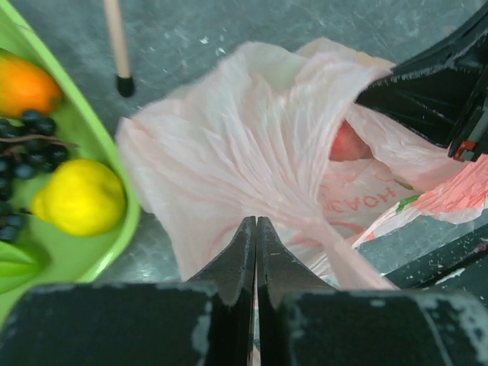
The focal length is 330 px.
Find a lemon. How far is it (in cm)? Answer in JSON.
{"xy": [81, 198], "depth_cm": 28.9}
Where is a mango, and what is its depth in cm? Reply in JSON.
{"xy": [1, 76], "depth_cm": 30.8}
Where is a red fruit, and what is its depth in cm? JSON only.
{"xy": [345, 143], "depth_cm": 31.7}
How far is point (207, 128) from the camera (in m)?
0.208
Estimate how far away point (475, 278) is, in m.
0.403
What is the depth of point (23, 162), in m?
0.320
